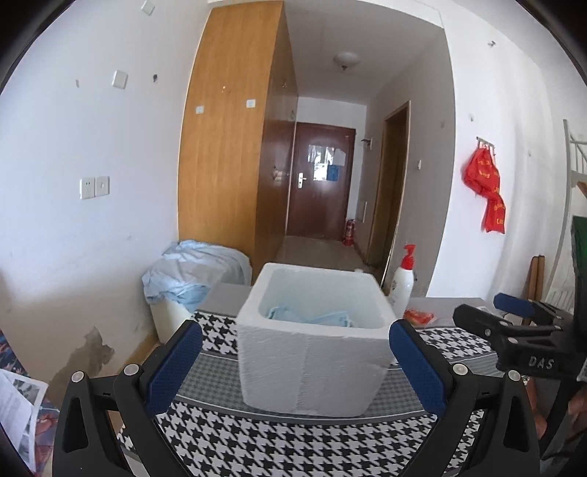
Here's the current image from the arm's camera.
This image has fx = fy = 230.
Depth to pixel x=230, y=326, please.
Looks like 44.8 cm.
How far from the camera would you say pixel x=381, y=157 is?
258.2 cm or so.
From this vantage point, how far off is pixel x=245, y=426?
Somewhere near 23.5 cm.
How far is pixel x=230, y=326 to pixel x=352, y=127?
Just about 392.6 cm.
Let me know the depth of pixel x=352, y=127.
337.2 cm from the camera.
Let me know whether pixel x=182, y=343 is farther from the camera than 20 cm.
No
Pixel x=166, y=314 — depth?
That's 111.5 cm.
